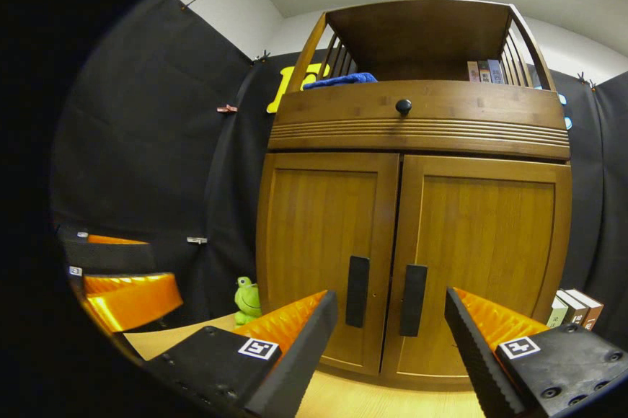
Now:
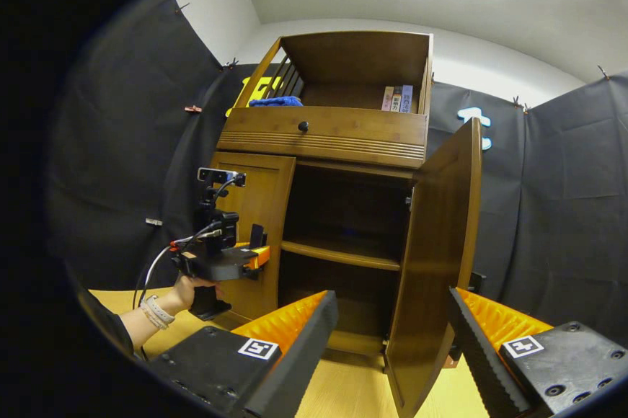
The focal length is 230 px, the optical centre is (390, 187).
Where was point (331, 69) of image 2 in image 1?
[391, 46]
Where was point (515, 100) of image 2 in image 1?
[581, 76]
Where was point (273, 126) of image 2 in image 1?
[353, 110]
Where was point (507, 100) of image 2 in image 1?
[573, 76]
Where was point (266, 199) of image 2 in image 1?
[361, 215]
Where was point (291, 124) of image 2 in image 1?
[381, 105]
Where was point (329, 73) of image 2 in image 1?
[388, 51]
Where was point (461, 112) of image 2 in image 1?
hidden
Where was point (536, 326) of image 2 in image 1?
on the gripper
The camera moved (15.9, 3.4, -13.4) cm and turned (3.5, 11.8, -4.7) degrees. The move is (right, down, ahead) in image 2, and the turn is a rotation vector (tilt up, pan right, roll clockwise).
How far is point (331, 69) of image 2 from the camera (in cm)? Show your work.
Same point in image 1: (391, 46)
Lens distortion: too large to triangulate
Depth by eye ≈ 86.4 cm
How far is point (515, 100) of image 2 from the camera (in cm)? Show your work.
Same point in image 1: (581, 76)
Lens distortion: too large to triangulate
Depth by eye ≈ 119.1 cm
